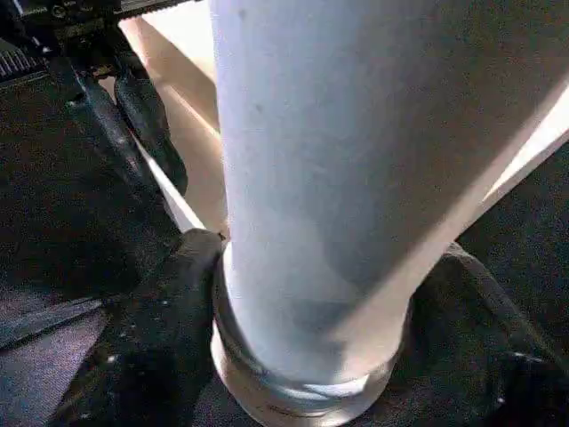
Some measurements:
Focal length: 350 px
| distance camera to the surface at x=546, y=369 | 6.2cm |
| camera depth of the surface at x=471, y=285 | 7.8cm |
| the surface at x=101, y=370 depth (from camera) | 6.2cm |
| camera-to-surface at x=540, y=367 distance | 6.2cm |
